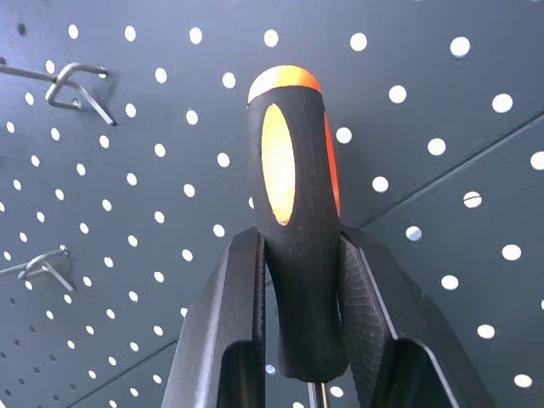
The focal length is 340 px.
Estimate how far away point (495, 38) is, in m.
0.115
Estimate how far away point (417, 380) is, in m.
0.059
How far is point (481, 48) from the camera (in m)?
0.116
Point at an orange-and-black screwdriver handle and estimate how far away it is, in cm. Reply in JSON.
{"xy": [291, 153], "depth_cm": 8.4}
